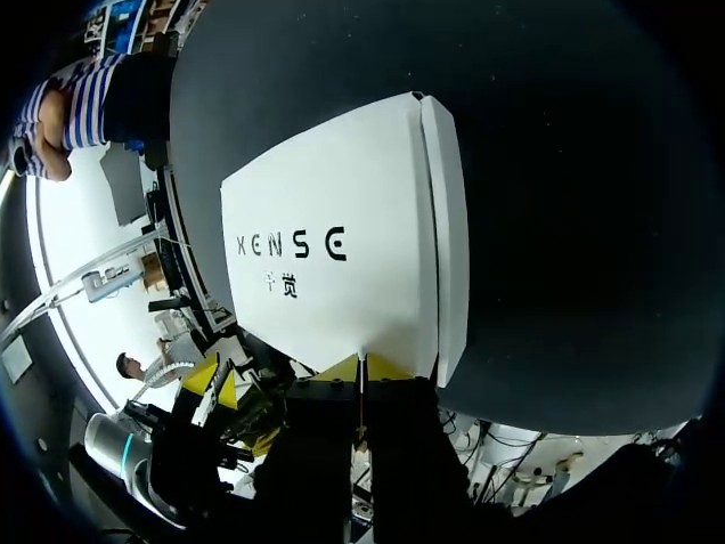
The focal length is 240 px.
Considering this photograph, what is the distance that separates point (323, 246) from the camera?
0.347 ft

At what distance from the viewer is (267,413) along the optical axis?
134.1 cm

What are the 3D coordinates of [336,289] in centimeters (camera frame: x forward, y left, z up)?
(10.8, 1.2, -0.8)

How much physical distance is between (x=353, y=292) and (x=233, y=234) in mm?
122

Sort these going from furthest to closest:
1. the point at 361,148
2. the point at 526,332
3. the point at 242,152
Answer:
1. the point at 242,152
2. the point at 526,332
3. the point at 361,148

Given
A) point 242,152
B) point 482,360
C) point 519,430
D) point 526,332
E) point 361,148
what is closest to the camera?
point 361,148

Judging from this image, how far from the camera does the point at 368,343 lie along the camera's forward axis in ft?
0.346

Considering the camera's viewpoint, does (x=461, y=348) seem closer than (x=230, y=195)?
Yes

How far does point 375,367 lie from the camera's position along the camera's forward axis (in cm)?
9.4

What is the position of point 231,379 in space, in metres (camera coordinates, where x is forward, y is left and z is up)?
(0.163, 0.108, -0.088)

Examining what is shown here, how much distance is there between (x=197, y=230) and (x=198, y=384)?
0.391 metres

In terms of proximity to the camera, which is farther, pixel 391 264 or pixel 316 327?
pixel 316 327

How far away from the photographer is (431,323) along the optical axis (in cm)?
9.3

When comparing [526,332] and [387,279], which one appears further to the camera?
[526,332]

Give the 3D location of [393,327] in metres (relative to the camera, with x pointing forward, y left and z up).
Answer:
(0.096, -0.013, -0.023)

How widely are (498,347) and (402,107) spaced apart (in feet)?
0.457

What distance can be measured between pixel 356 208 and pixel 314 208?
2.4cm

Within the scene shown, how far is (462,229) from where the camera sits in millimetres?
98

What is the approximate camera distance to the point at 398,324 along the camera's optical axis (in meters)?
0.094

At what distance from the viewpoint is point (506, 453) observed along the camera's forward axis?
671mm

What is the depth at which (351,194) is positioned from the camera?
0.296 ft

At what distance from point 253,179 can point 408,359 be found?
13.4 centimetres

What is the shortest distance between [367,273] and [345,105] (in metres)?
0.114
